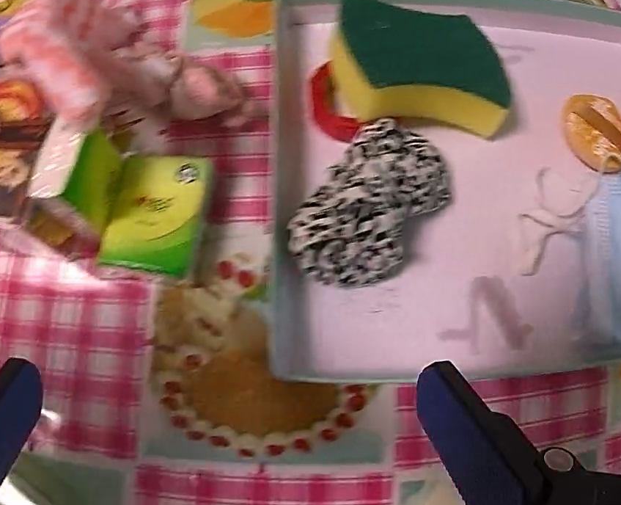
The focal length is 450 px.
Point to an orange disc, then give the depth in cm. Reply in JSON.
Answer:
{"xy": [592, 128], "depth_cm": 22.5}

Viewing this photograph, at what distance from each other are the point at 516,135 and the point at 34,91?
27.6cm

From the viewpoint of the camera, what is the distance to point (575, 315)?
211 mm

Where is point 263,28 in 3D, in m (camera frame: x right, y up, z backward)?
(-0.028, 0.153, -0.282)

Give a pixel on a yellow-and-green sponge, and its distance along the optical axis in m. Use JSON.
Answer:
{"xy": [423, 66], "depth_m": 0.208}

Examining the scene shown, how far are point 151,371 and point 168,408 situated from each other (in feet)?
0.07

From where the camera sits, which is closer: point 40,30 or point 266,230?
point 40,30

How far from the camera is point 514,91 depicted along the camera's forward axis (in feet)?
0.84

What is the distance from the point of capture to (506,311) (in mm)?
213

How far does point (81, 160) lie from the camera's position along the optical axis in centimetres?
18.3

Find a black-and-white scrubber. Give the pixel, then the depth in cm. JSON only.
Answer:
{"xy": [364, 213], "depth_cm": 19.4}

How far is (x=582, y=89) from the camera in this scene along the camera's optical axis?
25.7 centimetres

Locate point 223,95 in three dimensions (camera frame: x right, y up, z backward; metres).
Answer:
(-0.045, 0.085, -0.229)

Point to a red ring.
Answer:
(324,110)

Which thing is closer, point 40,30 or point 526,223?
point 40,30

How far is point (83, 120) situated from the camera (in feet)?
0.52

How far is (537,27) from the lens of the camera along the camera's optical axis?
0.27m

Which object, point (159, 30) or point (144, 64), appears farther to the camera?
point (159, 30)

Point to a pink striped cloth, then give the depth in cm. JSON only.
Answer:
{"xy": [71, 59], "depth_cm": 15.1}

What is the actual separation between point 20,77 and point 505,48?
1.018 ft

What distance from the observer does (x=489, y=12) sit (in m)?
0.26

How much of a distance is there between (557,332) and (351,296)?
113mm

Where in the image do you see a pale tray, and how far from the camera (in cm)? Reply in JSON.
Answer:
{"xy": [280, 183], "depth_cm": 21.7}
